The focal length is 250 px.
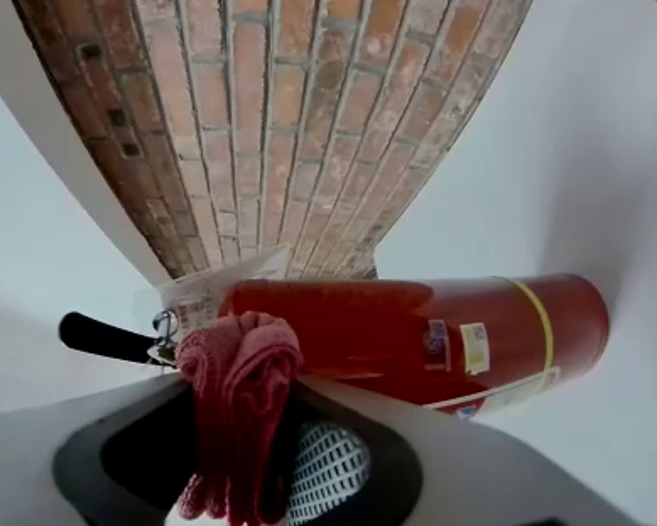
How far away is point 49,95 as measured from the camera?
0.169 metres

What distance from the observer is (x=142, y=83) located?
262mm

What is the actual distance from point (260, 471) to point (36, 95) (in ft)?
1.487

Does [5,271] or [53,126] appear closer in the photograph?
[53,126]

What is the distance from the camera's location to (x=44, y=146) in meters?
0.179

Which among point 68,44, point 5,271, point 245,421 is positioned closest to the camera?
point 245,421

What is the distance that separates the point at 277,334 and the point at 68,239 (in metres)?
0.548

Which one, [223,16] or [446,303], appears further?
[223,16]

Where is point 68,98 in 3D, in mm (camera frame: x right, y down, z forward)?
(-395, -274, 222)

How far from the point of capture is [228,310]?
0.159 meters

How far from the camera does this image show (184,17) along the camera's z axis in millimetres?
207

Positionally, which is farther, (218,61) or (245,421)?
(218,61)

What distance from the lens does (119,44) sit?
199mm

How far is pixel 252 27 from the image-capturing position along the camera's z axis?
0.248m

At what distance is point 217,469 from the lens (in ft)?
0.271

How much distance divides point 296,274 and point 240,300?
2.735 feet

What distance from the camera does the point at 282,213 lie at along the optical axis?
0.630 metres

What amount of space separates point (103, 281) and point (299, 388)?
0.755 m

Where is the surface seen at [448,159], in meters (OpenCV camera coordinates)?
(0.252, -0.201, 0.511)

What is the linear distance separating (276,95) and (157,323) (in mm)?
365

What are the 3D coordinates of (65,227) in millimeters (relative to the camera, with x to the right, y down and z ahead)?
(-475, -63, 303)

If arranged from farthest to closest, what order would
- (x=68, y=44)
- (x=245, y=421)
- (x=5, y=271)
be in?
(x=5, y=271) → (x=68, y=44) → (x=245, y=421)

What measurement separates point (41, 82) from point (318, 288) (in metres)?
0.435
